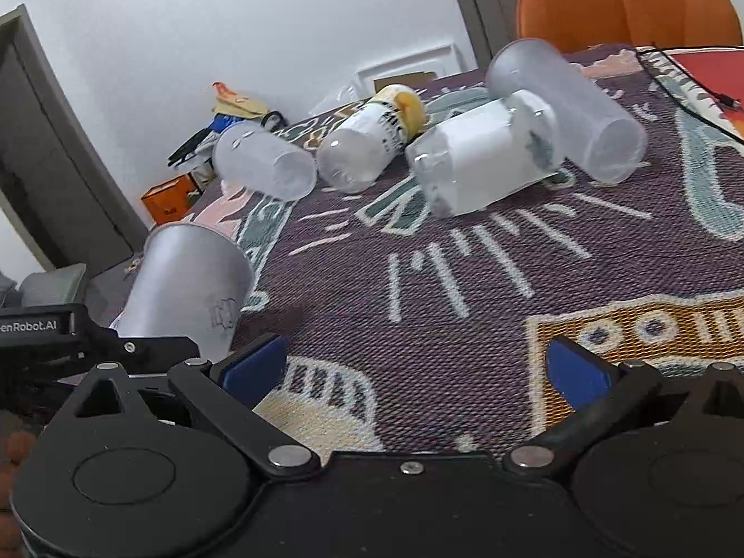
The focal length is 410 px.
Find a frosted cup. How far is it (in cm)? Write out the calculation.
Pixel: (251, 156)
Edge pixels: (255, 190), (276, 136)
Size in pixels = √((276 - 255)² + (190 - 136)²) = 58 px
True size ≈ 6.3 cm
Distance = focal length × true size / size in pixels = 410 × 6.3 / 58 = 44.5 cm
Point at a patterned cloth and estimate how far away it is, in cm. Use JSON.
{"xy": [417, 323], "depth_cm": 23.7}
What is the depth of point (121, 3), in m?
1.524
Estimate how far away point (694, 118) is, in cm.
28.3
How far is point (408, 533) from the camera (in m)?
0.041
